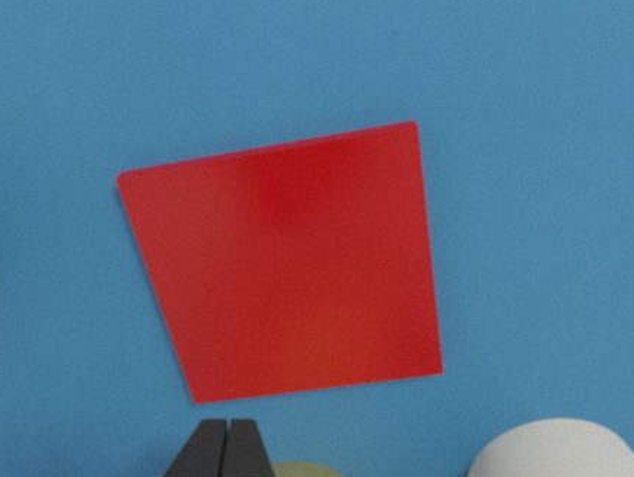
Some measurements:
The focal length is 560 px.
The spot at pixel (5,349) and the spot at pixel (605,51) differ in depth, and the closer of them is the spot at pixel (605,51).
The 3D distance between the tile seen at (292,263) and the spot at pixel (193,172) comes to 3.4 cm.
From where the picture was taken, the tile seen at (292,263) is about 14.3 cm away.
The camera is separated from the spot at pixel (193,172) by 13.2 cm.
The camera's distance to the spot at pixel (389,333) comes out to 15.3 cm.
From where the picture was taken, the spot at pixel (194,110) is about 13.0 cm away.
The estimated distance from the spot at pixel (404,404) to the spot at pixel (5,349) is 11.9 cm.
